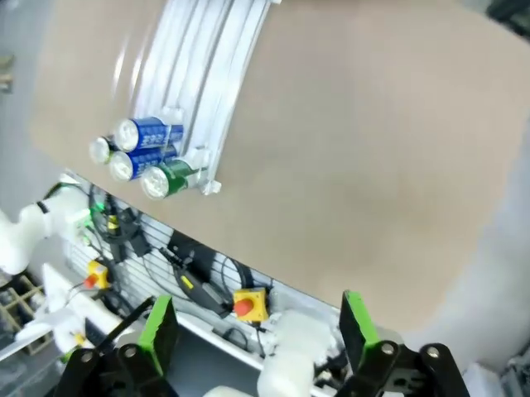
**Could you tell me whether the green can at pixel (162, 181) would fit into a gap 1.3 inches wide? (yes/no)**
no

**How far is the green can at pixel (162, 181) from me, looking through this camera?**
16.8 inches

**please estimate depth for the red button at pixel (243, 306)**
26.7 inches

